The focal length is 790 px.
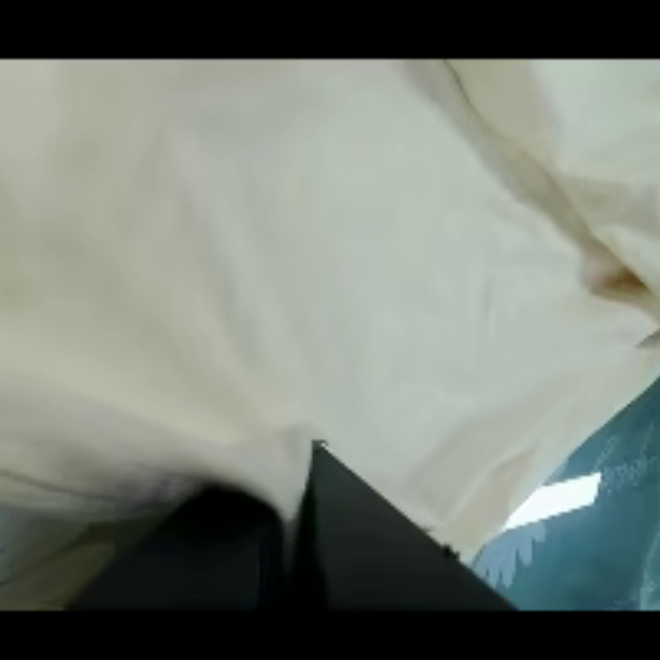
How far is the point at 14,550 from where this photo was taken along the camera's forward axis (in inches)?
8.50

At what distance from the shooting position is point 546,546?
47.5 cm

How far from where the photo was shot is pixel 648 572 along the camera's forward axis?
618 millimetres

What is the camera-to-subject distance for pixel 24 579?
220 millimetres

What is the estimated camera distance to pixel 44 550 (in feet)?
0.728

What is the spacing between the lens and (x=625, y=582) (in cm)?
58.4

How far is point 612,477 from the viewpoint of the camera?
52.7 cm

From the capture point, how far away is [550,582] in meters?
0.488

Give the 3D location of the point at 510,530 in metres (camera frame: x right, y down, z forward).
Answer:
(0.099, 0.111, 0.436)

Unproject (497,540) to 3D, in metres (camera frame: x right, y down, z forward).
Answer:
(0.090, 0.114, 0.427)

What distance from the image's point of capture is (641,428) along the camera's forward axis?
547 millimetres

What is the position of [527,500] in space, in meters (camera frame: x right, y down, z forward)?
(0.110, 0.095, 0.442)
